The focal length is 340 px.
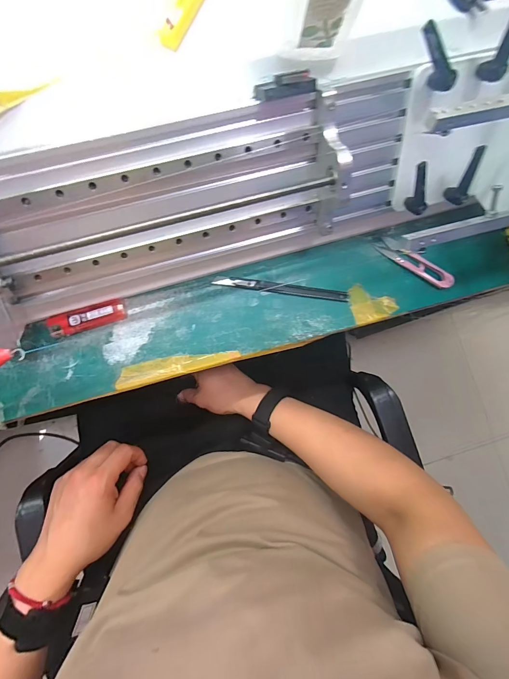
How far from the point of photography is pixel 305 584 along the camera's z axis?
0.835 ft

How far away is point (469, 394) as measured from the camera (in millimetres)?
1171

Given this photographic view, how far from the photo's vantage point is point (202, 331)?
367mm

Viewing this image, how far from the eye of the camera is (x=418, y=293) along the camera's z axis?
1.276ft

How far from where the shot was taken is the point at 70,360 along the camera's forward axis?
1.163ft

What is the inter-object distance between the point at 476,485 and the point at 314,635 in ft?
4.19

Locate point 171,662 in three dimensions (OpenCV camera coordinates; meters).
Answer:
(-0.051, 0.198, 0.206)

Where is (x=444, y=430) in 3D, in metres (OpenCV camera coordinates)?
(0.720, 0.347, 1.279)

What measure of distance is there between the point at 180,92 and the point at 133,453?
0.38 m

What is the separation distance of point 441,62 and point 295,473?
426 mm

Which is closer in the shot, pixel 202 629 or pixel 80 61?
pixel 202 629

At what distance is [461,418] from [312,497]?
1065 mm

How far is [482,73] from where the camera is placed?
0.28m

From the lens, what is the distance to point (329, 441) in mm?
403

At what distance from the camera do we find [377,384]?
19.23 inches

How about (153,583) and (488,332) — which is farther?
(488,332)

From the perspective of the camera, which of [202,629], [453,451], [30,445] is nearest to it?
[202,629]

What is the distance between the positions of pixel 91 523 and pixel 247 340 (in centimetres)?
25.9

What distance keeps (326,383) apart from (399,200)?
30.2 centimetres

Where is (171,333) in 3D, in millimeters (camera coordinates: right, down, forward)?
(-89, -6, 364)

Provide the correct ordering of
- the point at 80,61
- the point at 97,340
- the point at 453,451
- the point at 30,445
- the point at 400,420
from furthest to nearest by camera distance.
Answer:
the point at 453,451 > the point at 30,445 > the point at 400,420 > the point at 97,340 > the point at 80,61

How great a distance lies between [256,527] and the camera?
0.33m
